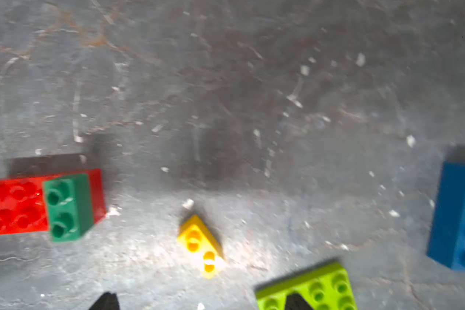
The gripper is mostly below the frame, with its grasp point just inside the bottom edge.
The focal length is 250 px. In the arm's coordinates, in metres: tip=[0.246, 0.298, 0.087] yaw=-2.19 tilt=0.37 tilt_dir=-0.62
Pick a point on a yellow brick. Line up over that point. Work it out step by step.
Yellow brick: pixel (201, 244)
Going straight down, the gripper lands at: (207, 239)
Gap right in the picture ≈ -0.004 m
Gap up in the picture ≈ -0.002 m
Picture right, in the arm's axes = (cos(yaw), sin(yaw)) = (cos(-2.19), sin(-2.19)) = (-0.580, -0.814)
Picture up, in the arm's axes = (-sin(yaw), cos(yaw)) = (0.814, -0.580)
Move = gap right × picture right + gap up × picture up = -0.004 × (-0.580, -0.814) + (-0.002) × (0.814, -0.580) = (0.001, 0.004) m
Goal = tip + move = (0.246, 0.298) + (0.001, 0.004) = (0.247, 0.302) m
Distance to move = √(0.001² + 0.004²) = 0.004 m
Lined up before the move (within 0.02 m)? 0.004 < 0.02, so yes
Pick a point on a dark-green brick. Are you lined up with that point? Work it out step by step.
Dark-green brick: pixel (69, 207)
Going straight down, the gripper lands at: (207, 239)
Gap right in the picture ≈ -0.073 m
Gap up in the picture ≈ 0.024 m
Picture right, in the arm's axes = (cos(yaw), sin(yaw)) = (cos(-2.19), sin(-2.19)) = (-0.580, -0.814)
Picture up, in the arm's axes = (-sin(yaw), cos(yaw)) = (0.814, -0.580)
Move = gap right × picture right + gap up × picture up = -0.073 × (-0.580, -0.814) + 0.024 × (0.814, -0.580) = (0.062, 0.046) m
Goal = tip + move = (0.246, 0.298) + (0.062, 0.046) = (0.308, 0.344) m
Distance to move = √(0.062² + 0.046²) = 0.077 m
Lined up (within 0.02 m)? 0.077 ≥ 0.02, so no
